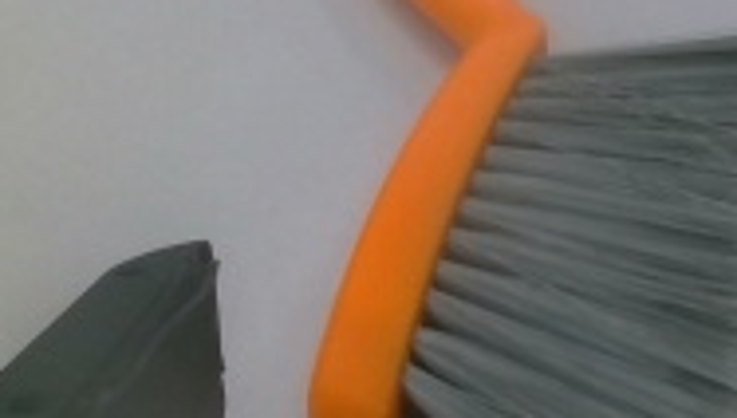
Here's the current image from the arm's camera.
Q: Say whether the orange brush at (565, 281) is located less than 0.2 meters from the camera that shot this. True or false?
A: True.
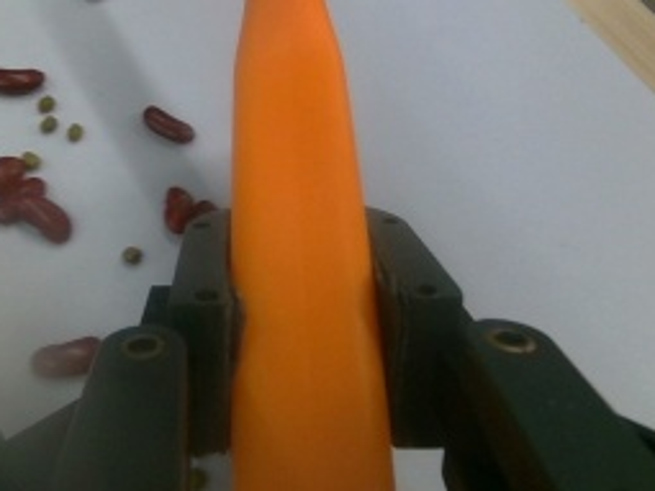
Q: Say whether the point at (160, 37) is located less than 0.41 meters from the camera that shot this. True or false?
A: True.
